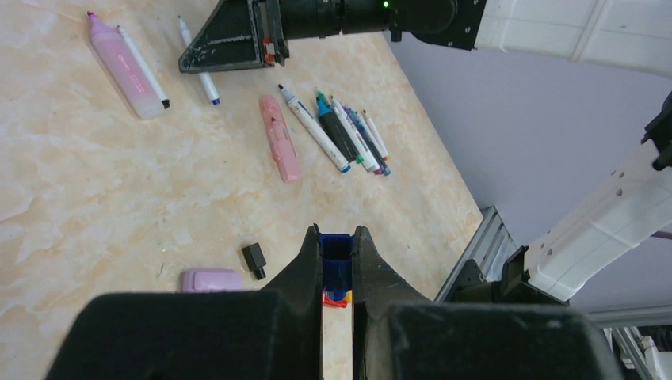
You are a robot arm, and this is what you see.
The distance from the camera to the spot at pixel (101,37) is 289 mm.
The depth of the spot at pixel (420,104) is 704 mm.
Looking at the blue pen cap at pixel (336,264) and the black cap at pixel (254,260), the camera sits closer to the blue pen cap.
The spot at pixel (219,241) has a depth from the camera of 310 mm.
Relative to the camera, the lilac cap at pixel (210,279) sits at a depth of 276 mm.
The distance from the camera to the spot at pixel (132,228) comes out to 266 mm.
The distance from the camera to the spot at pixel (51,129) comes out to 252 mm.
